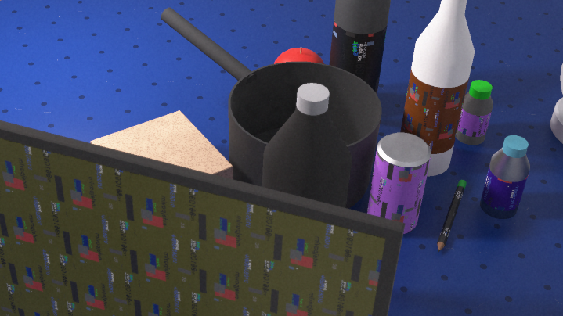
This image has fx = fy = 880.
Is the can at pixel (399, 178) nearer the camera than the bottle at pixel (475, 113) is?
Yes
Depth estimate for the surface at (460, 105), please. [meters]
1.157
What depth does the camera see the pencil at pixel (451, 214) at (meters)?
1.145
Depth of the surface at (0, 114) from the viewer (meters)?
1.278
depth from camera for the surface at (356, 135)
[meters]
1.237
